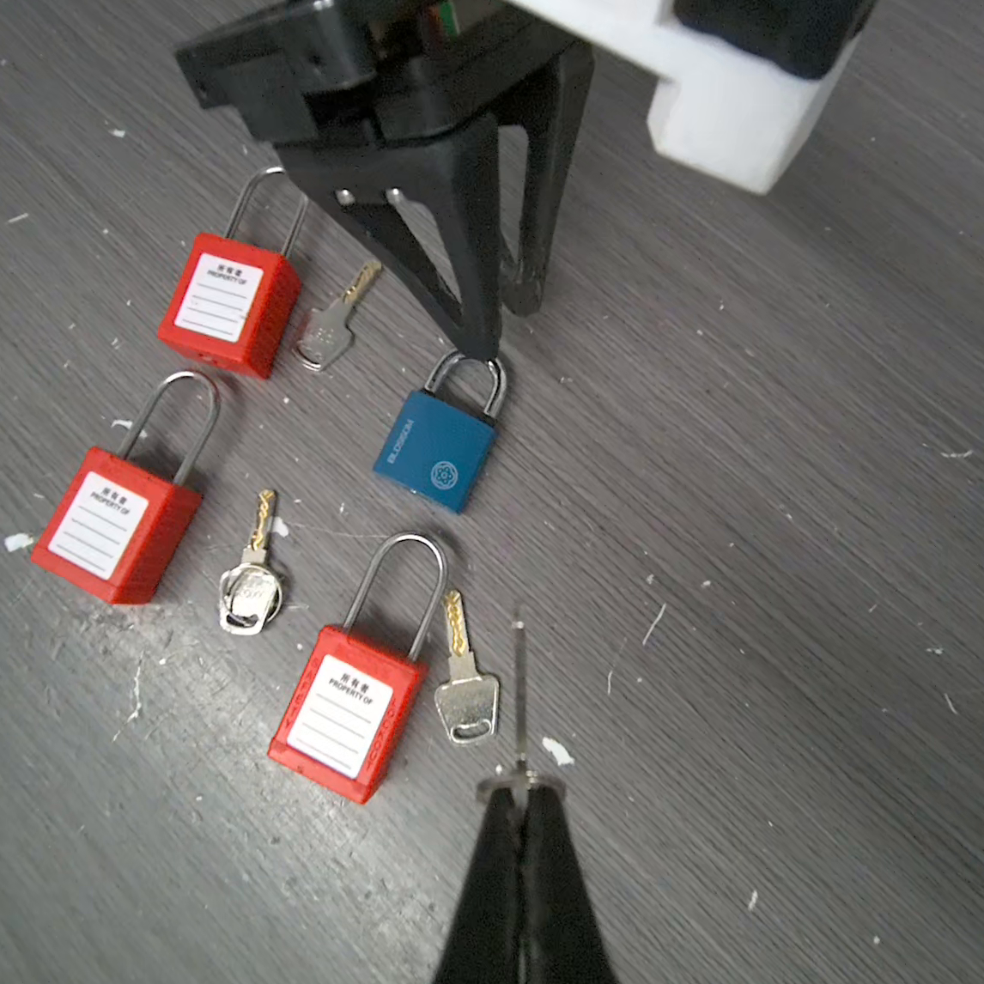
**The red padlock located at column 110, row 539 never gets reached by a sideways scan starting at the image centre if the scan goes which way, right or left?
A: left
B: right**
B: right

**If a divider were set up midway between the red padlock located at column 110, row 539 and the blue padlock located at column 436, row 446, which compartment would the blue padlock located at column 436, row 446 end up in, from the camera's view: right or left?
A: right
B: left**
A: right

